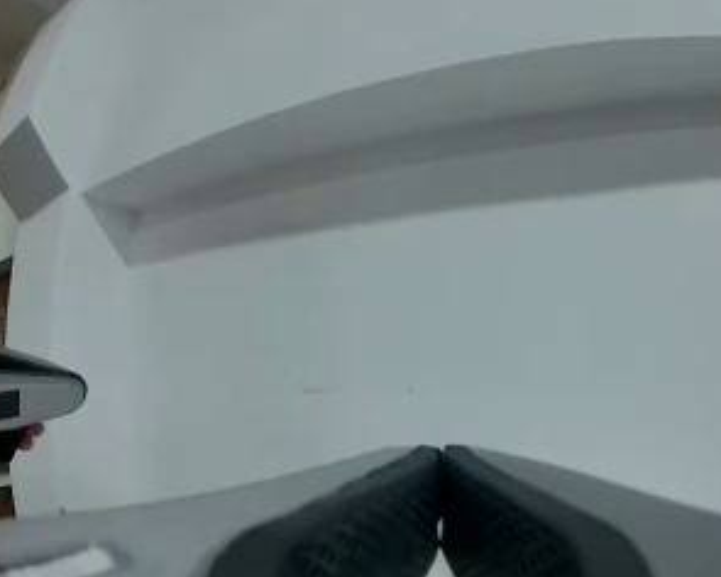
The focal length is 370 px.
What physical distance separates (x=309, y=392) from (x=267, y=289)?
8.32 inches

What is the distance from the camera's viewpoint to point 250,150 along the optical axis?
27.07 inches

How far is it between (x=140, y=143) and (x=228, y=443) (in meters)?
0.645

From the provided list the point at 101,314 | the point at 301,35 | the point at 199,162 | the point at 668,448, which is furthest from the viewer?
the point at 101,314

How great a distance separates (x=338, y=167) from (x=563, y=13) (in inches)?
18.42

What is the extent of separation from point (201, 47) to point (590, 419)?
1019mm

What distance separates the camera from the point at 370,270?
24.99 inches

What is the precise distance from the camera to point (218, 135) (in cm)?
62.8

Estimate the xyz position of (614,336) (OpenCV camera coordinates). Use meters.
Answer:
(0.363, 0.076, 0.451)

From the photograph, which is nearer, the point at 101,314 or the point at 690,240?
the point at 690,240

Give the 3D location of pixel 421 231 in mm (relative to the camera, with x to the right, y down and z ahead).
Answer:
(100, -96, 603)

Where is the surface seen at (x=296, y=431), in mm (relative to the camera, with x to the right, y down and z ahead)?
(-120, 257, 661)

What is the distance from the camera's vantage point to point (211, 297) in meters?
0.792

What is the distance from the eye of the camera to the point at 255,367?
718 mm

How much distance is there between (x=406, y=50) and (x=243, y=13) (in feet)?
1.444

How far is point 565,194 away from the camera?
19.88 inches

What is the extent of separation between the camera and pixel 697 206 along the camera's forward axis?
1.338 feet

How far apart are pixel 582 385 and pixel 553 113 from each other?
0.450m

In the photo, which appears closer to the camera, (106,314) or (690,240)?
(690,240)

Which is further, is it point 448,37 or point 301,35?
point 301,35

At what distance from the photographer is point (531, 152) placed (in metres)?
0.536

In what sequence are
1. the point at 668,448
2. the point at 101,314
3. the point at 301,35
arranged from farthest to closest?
the point at 101,314, the point at 301,35, the point at 668,448

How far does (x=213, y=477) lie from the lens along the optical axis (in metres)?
0.741
